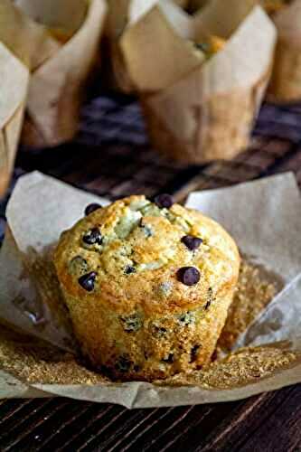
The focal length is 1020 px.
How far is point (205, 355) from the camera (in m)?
0.41
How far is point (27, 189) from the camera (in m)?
0.46
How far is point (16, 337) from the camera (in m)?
0.41
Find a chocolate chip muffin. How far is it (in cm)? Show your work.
Location: (146, 287)
Edges: (123, 200), (170, 375)
Apparent size = √((170 - 123)² + (375 - 200)²) = 181 px
Actual size ≈ 7.0 cm
Distance = focal length × actual size / apparent size = 1020 × 7.0 / 181 = 39.4 cm
